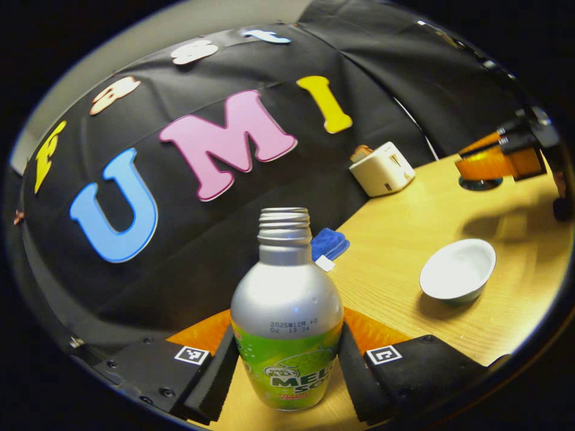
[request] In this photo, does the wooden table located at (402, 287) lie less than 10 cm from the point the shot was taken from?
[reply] No.
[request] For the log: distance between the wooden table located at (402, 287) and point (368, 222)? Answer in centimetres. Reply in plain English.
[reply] Point (368, 222) lies at a distance from the wooden table located at (402, 287) of about 31.1 cm.
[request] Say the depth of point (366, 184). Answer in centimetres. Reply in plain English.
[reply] Measured from the camera, point (366, 184) is 62.9 cm away.
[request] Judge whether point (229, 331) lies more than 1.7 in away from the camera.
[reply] Yes.
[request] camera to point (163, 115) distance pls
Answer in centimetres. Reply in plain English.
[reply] From the viewpoint of this photo, point (163, 115) is 41.4 cm away.
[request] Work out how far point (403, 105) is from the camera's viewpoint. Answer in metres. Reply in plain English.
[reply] Seen from the camera, point (403, 105) lies at a depth of 0.478 m.
